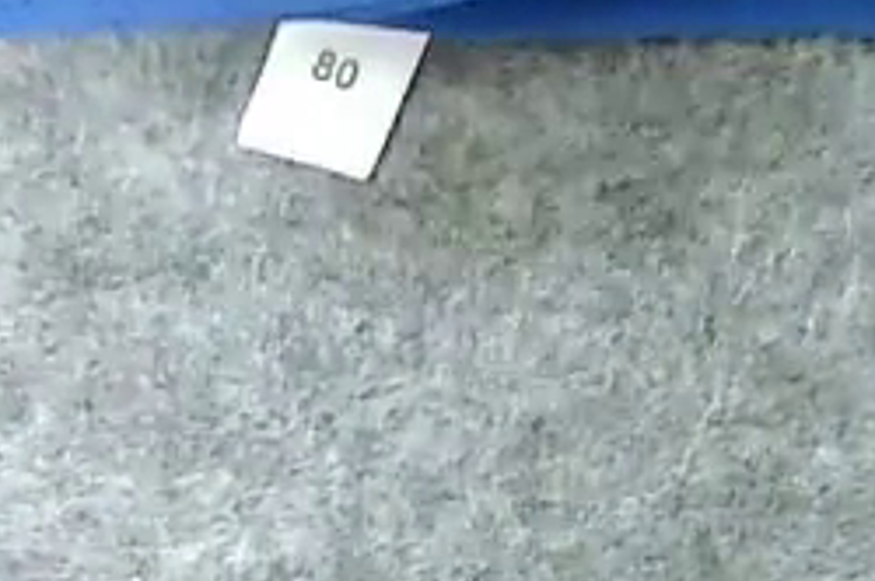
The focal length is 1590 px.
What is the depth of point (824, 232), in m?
0.17
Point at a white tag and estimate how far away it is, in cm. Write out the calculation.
Position in the image: (334, 99)
Opposite edges: (262, 67), (398, 112)
Size in pixels = √((398 − 262)² + (112 − 67)²) = 143 px
Actual size ≈ 1.4 cm
Distance = focal length × actual size / size in pixels = 1590 × 1.4 / 143 = 15.6 cm
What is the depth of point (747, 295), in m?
0.17
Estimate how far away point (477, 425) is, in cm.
17.6
